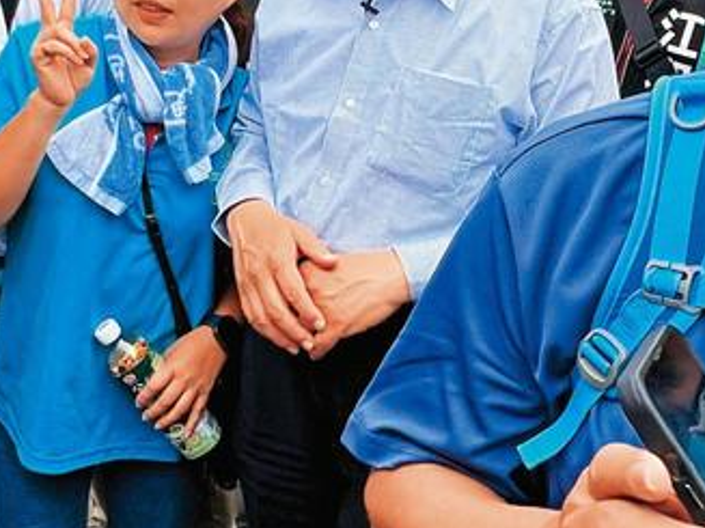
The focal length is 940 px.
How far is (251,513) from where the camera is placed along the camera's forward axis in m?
2.16

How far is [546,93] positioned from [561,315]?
1.02m

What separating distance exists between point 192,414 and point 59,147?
65cm

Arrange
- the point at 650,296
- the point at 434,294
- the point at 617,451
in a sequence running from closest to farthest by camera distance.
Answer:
1. the point at 617,451
2. the point at 650,296
3. the point at 434,294

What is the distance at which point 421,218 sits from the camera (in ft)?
6.68

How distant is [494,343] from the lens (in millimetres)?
1179

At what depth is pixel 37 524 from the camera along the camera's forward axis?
208cm

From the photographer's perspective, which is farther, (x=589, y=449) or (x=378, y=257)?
(x=378, y=257)

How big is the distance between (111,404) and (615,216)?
1.30 m

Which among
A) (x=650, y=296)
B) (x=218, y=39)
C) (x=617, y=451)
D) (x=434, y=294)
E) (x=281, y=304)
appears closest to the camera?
(x=617, y=451)

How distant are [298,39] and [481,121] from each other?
48 cm

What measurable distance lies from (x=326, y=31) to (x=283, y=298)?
2.09ft

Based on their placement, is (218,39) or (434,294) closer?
(434,294)

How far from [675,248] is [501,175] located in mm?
231

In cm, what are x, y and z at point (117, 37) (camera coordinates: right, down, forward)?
(-52, -50, 200)

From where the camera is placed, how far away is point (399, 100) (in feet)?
6.54

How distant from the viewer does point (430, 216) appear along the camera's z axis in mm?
2034

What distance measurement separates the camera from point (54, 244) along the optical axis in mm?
1971

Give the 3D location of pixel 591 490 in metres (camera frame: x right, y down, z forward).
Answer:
(0.20, 0.19, 0.85)

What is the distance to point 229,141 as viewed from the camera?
224 centimetres

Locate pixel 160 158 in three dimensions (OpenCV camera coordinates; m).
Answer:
(-0.43, -0.23, 2.03)

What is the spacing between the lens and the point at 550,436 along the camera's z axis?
43.5 inches
